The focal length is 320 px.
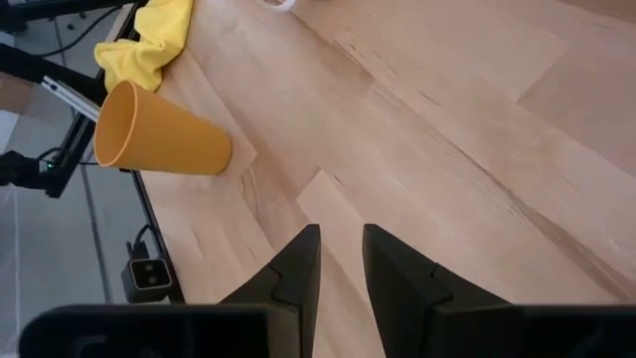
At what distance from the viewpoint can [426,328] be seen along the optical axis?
6.3cm

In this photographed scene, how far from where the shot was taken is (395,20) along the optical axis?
0.288 metres

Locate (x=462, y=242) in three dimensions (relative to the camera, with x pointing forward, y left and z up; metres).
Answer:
(0.224, -0.102, -0.042)

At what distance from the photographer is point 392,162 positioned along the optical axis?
0.266 m

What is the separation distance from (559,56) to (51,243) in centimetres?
402.3

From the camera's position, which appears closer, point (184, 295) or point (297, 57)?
point (297, 57)

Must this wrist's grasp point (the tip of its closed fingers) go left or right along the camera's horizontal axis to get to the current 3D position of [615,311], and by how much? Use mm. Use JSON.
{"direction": "right", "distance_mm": 23}

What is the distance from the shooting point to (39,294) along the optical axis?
3012 millimetres

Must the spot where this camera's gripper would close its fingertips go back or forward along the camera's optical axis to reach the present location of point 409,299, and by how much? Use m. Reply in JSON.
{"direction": "back", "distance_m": 0.039}

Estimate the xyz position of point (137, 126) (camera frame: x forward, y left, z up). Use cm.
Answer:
(28.5, 15.9, 4.9)

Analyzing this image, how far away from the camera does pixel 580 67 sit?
0.202 metres

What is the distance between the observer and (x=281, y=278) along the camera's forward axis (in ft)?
0.221

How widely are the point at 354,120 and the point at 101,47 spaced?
0.506 metres

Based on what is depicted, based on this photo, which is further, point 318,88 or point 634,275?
point 318,88

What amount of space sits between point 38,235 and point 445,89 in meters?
4.348

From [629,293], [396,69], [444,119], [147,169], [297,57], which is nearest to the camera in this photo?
[629,293]

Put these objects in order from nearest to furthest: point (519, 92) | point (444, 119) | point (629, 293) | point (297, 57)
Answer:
1. point (629, 293)
2. point (519, 92)
3. point (444, 119)
4. point (297, 57)

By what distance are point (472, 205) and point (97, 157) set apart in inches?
13.29

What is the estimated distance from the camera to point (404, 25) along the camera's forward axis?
0.281 metres

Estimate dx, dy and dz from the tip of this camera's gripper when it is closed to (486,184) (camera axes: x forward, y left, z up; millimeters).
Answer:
(112, -107, 16)

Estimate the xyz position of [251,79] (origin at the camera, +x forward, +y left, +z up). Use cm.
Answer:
(39.3, 7.8, 12.5)

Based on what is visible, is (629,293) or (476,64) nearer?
(629,293)

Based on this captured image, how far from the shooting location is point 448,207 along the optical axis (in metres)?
0.233

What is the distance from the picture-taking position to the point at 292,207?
0.320 metres

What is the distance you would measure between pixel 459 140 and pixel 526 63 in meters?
0.067

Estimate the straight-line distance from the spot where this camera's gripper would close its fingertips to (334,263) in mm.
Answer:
179

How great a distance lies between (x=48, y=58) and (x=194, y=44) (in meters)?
0.312
